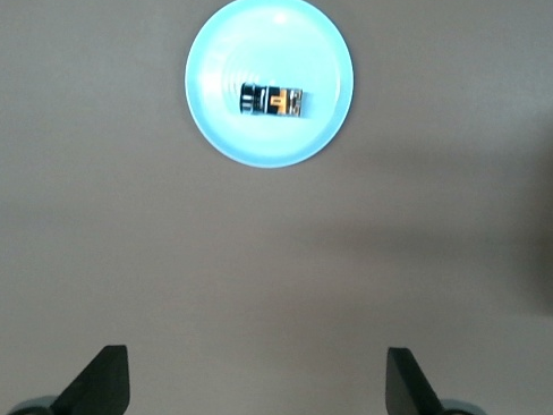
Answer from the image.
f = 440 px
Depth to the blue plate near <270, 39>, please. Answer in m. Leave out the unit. 0.484
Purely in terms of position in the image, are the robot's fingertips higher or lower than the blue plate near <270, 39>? lower
